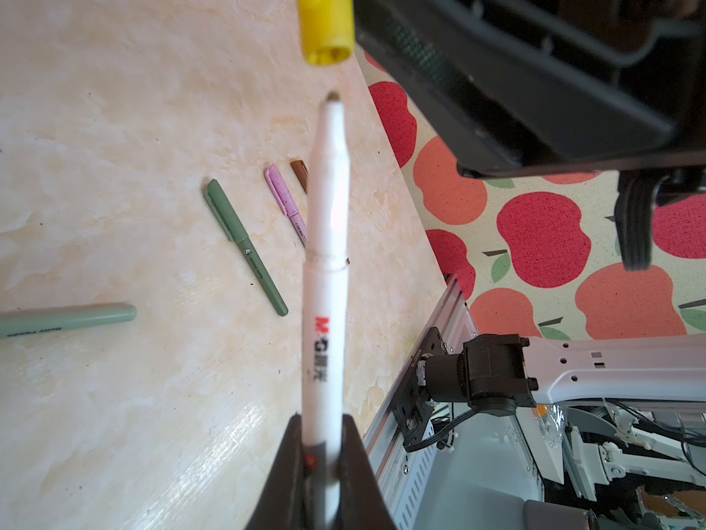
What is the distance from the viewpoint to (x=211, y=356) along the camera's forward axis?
22.8cm

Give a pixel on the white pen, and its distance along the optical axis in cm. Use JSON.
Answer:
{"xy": [327, 274], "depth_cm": 6.2}

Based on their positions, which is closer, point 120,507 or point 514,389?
point 120,507

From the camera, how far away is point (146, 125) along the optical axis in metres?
0.228

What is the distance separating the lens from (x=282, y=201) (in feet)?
1.074

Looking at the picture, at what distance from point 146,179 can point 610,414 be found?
4.439 feet

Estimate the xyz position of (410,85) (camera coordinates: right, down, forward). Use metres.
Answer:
(0.015, -0.044, 0.080)

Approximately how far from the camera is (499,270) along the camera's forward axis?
2.252 ft

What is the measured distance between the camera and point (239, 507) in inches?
8.63

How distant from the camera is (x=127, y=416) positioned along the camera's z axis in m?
0.176

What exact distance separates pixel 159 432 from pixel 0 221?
15.4cm

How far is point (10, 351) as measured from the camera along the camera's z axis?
0.142m

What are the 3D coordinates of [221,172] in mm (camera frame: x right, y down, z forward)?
(-130, -85, 278)

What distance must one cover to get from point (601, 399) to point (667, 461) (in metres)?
0.991

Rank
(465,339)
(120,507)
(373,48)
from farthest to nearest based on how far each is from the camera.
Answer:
1. (465,339)
2. (120,507)
3. (373,48)

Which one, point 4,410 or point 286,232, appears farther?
point 286,232

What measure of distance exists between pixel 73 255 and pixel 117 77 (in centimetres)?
14.6

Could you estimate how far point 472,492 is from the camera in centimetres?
52.2
